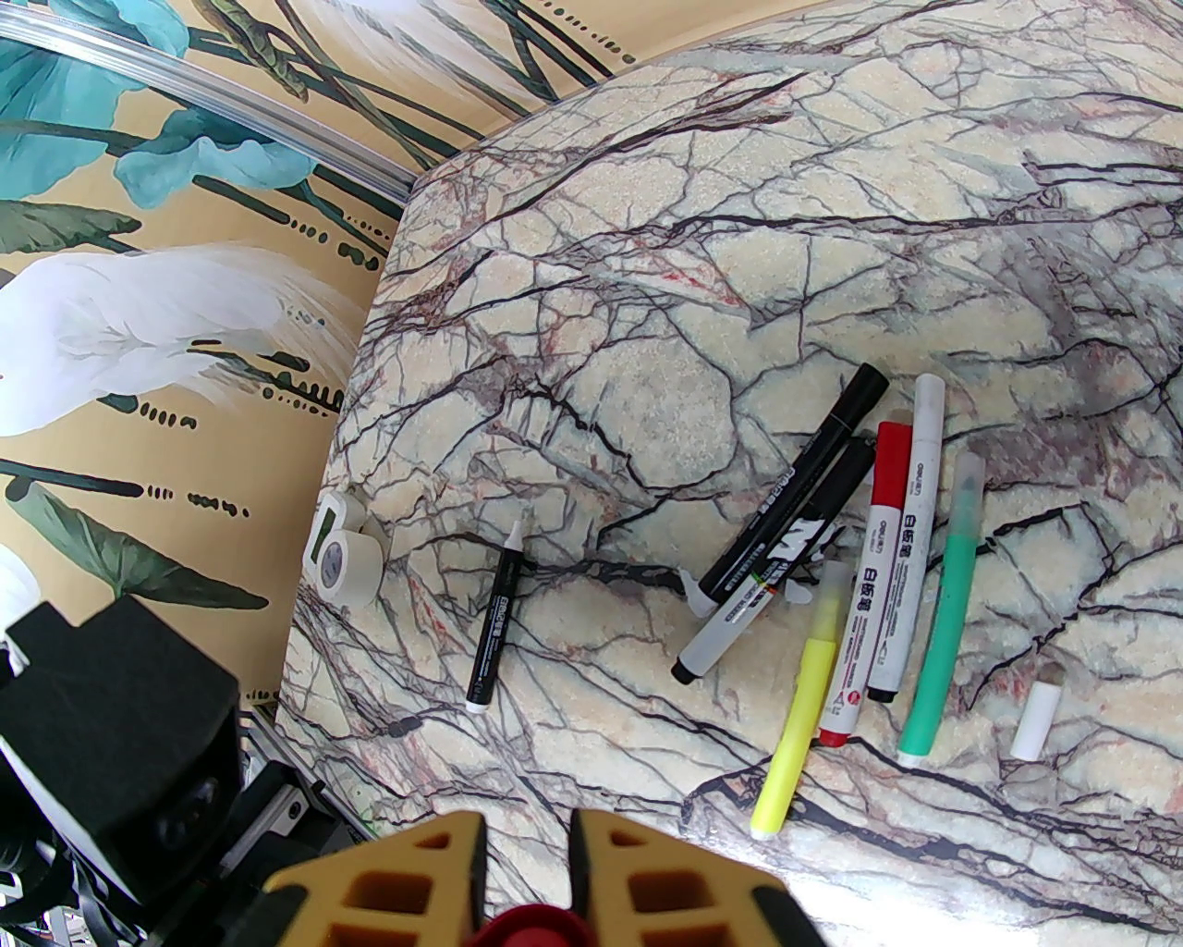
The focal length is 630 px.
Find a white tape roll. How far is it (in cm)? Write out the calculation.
Position in the image: (351, 557)
Edge pixels: (343, 605), (355, 532)
Span in the image = sqrt((355 - 343)**2 + (605 - 532)**2) = 74 px
Physical span ~ 6.5 cm
Distance from the camera = focal length * physical span / span in the image = 630 * 6.5 / 74 = 55.3 cm
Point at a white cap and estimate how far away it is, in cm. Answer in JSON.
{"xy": [1024, 744], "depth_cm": 16.2}
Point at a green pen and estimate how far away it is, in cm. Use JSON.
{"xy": [963, 540], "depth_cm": 20.6}
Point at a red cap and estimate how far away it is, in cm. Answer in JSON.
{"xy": [893, 448], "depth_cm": 23.8}
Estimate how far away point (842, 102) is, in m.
0.302
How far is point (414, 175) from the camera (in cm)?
77.0
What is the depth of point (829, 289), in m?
0.292
